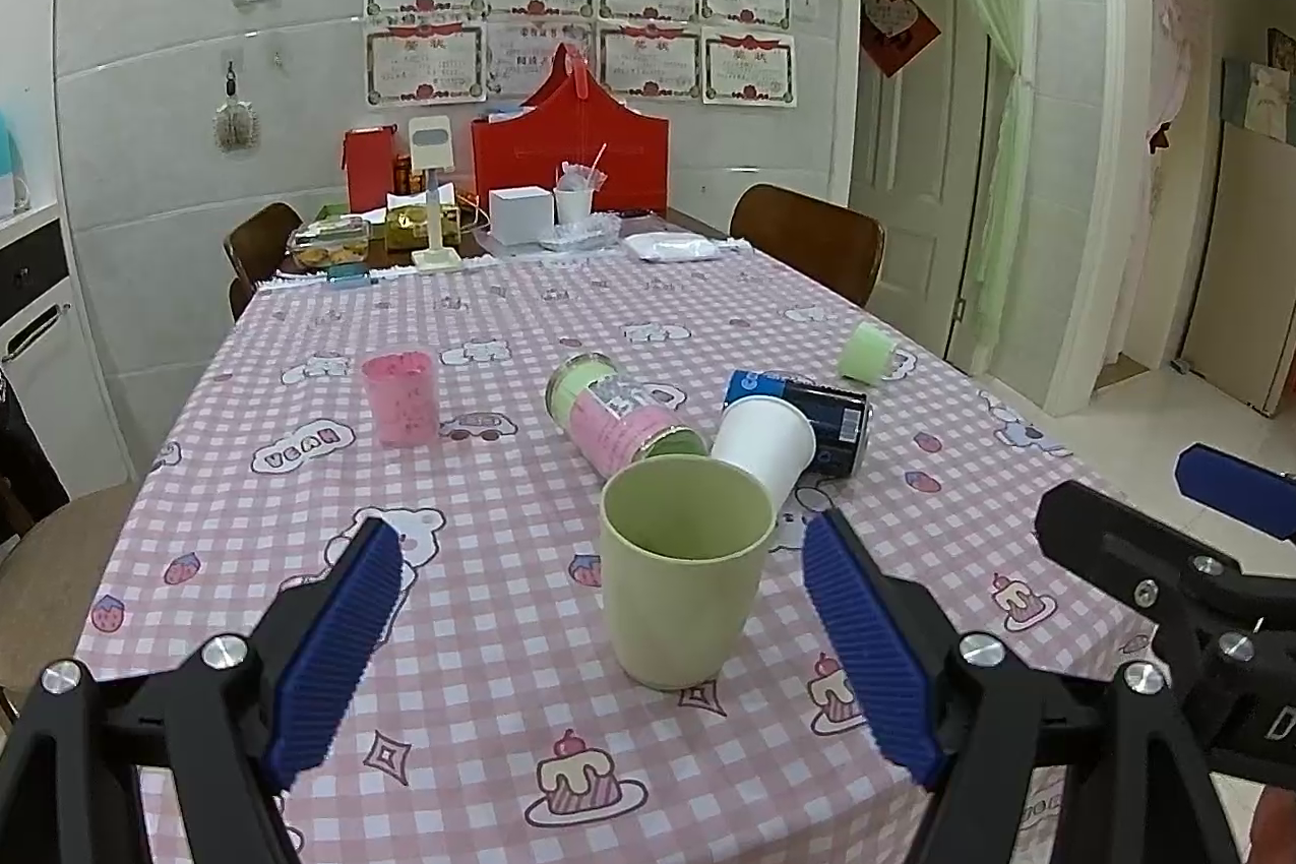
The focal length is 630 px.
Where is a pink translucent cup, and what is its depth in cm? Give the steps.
Location: (400, 397)
Opposite edges: (369, 403), (438, 396)
Apparent size = sqrt((438 - 369)**2 + (403 - 396)**2) = 69 px
Real size ~ 5.6 cm
Distance from the camera = focal length * real size / apparent size = 630 * 5.6 / 69 = 51.1 cm
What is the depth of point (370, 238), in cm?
103.8
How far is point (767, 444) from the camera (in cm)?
40.2
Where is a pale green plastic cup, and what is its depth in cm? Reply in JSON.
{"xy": [684, 576], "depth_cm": 24.2}
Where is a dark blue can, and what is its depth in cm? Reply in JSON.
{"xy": [808, 406], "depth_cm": 44.6}
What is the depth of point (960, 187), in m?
2.115
